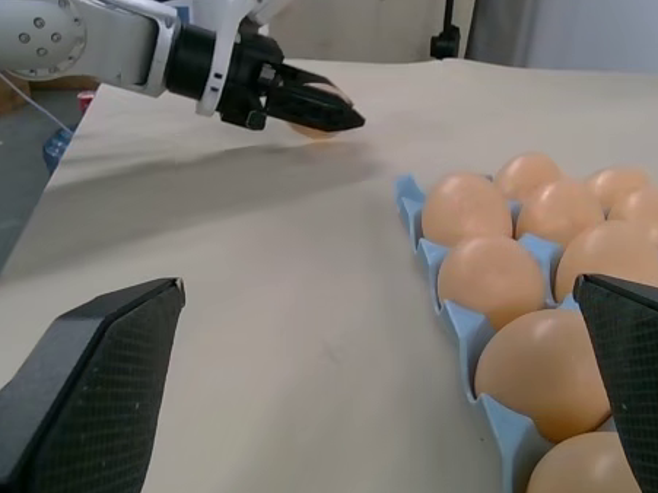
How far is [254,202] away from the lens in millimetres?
354

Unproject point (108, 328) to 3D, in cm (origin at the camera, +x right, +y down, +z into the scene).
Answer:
(-2.8, 1.0, 7.4)

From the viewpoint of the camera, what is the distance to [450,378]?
0.226 m

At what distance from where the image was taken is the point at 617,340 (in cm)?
8.8

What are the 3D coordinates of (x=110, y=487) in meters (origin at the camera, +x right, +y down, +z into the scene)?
(-0.027, 0.030, 0.072)

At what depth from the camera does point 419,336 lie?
24.8 cm

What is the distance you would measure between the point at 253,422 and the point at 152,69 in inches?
10.37

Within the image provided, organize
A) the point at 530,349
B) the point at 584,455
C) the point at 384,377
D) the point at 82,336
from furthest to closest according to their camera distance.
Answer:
the point at 384,377
the point at 530,349
the point at 584,455
the point at 82,336

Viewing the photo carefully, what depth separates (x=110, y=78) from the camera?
1.219 ft

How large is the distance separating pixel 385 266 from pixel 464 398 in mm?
97

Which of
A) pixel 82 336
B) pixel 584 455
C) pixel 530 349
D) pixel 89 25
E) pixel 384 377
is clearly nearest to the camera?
pixel 82 336

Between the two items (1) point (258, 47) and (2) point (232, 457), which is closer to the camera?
(2) point (232, 457)

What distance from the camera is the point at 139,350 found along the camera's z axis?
83 mm

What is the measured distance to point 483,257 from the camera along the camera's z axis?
0.217m

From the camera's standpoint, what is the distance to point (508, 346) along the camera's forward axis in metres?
0.184

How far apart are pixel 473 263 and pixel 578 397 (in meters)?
0.065

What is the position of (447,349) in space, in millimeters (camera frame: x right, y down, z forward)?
(50, 43, 242)

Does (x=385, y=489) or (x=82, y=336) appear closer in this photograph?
(x=82, y=336)

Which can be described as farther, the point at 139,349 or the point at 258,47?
the point at 258,47

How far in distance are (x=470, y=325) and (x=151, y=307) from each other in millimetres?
138

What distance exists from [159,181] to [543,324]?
10.48 inches

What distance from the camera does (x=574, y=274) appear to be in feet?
0.752

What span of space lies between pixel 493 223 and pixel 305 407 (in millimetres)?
122
